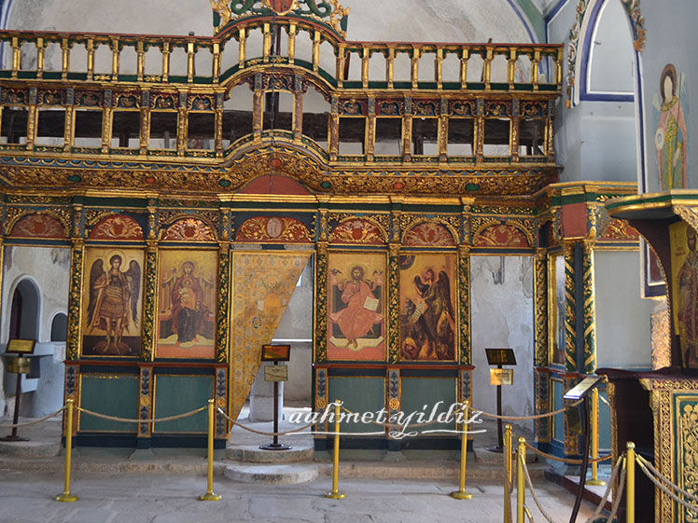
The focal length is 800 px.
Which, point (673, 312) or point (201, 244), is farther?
point (201, 244)

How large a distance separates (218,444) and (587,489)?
15.6 feet

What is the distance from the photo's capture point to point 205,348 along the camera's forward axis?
10.9m

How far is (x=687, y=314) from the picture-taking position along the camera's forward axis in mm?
6756

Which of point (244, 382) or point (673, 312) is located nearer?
point (673, 312)

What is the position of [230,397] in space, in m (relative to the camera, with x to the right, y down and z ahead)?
(-1.61, 1.84, 10.83)

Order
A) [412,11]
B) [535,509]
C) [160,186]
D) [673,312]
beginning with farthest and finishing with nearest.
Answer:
[412,11]
[160,186]
[535,509]
[673,312]

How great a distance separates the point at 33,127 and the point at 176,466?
15.8ft

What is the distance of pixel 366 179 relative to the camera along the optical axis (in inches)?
425

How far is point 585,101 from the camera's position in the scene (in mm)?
10091

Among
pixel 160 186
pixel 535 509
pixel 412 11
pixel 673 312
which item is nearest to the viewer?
pixel 673 312

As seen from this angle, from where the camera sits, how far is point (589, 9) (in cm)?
957

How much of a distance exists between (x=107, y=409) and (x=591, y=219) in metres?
6.76

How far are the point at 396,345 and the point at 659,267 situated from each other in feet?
13.4

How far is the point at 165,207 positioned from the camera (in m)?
11.0

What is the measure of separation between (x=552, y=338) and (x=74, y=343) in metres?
6.40

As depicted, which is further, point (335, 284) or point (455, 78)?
point (455, 78)

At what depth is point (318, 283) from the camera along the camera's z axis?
1099cm

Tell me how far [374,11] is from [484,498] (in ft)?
29.7

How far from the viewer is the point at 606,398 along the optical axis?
391 inches

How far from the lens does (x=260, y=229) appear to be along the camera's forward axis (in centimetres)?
1114

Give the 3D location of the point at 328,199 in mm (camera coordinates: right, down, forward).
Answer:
(-292, -863, 11042)

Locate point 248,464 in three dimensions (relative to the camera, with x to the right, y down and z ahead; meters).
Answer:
(-1.29, 2.60, 10.28)
